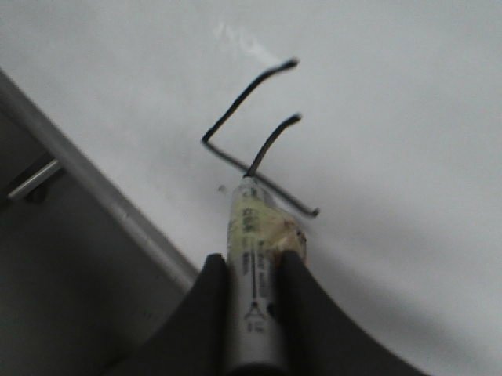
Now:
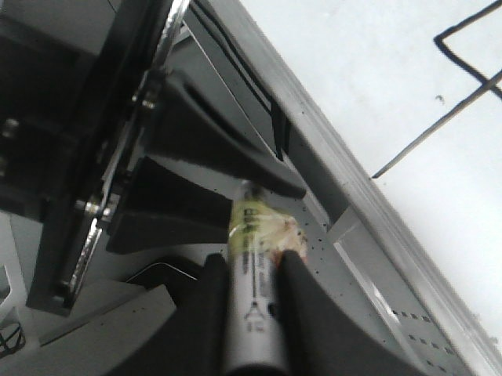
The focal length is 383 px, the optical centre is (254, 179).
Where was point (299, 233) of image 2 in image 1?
moved
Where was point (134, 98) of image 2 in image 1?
moved
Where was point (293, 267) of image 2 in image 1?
on the gripper
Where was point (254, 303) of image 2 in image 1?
moved
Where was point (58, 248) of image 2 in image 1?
moved
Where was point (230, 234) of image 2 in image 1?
moved
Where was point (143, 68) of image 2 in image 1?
moved
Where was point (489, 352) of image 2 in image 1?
out of view
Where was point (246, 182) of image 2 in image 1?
moved
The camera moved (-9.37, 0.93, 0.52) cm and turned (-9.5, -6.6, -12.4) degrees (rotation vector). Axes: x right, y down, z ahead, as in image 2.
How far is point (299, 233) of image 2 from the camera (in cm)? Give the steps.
Same point in image 1: it moved, so can't triangulate
Depth: about 12.7 cm
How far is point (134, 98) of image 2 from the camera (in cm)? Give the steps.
Same point in image 1: it moved, so can't triangulate
Depth: about 13.4 cm
